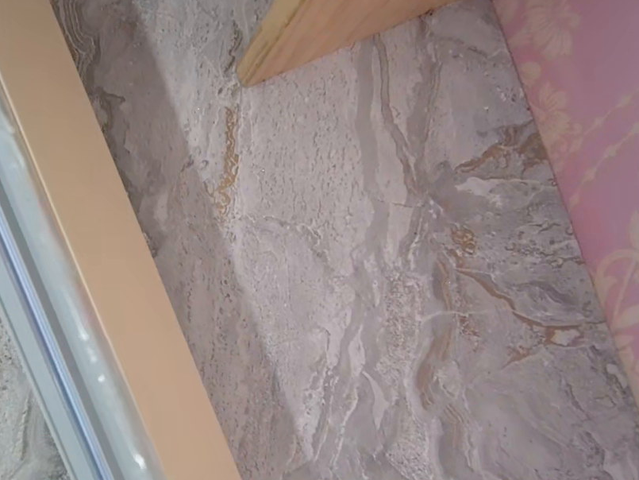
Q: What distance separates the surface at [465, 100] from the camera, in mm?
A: Approximately 431 millimetres.
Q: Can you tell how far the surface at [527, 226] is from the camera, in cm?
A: About 44.2 centimetres from the camera.
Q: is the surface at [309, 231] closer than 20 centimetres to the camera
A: nope
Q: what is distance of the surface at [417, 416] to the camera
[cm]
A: Roughly 38.9 centimetres.
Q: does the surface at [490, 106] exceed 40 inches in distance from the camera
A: nope
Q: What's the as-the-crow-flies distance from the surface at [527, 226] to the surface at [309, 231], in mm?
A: The distance is about 173 millimetres.
